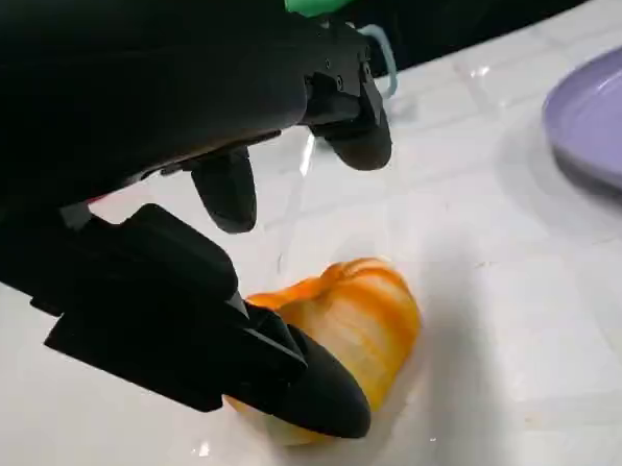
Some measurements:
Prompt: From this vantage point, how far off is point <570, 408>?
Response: Estimated at 158 mm.

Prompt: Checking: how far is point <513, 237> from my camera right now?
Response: Its depth is about 237 mm.

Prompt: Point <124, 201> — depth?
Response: About 544 mm from the camera.

